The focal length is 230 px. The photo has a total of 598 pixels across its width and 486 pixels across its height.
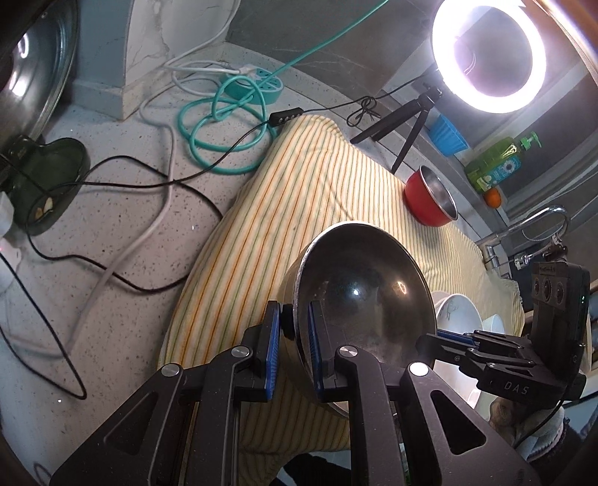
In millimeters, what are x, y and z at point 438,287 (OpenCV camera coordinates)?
(228, 62, 312)

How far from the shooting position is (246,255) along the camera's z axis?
0.199 metres

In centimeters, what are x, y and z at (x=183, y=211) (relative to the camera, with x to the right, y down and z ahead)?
(-11.7, -3.9, 21.9)

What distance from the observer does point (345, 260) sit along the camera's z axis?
0.178m

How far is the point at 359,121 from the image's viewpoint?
1.436 ft

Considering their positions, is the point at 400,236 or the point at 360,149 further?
the point at 360,149

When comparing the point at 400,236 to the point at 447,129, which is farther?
the point at 447,129

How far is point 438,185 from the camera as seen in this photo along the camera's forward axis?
362 millimetres

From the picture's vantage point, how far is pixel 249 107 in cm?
32.3

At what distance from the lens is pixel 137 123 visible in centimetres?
22.9

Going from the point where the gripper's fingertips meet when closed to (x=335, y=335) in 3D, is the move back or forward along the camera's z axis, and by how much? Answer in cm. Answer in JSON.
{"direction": "back", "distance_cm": 3.8}

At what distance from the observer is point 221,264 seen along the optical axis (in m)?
0.184

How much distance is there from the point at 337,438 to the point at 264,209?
24.2 cm

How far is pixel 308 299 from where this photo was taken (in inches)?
6.03

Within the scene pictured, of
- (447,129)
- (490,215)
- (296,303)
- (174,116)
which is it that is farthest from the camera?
(490,215)

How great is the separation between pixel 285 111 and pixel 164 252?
273mm

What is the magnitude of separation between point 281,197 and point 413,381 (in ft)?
0.693

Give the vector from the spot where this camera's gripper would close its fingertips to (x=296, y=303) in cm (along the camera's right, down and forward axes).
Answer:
(0.1, -0.7, -1.7)

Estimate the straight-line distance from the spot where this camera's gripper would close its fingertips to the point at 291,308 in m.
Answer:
0.017

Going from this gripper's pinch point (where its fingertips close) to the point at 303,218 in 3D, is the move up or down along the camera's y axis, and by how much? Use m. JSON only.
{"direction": "up", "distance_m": 0.067}

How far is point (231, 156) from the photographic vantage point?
27.3 cm

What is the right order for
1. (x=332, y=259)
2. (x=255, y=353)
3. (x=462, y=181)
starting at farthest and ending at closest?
(x=462, y=181) → (x=332, y=259) → (x=255, y=353)

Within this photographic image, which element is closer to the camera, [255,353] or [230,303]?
[255,353]

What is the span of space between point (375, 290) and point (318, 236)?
3.28 inches

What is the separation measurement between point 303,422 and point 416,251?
0.904 ft

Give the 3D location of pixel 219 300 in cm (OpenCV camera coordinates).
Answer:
(-6.0, 4.1, 17.3)

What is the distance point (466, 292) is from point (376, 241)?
0.331 metres
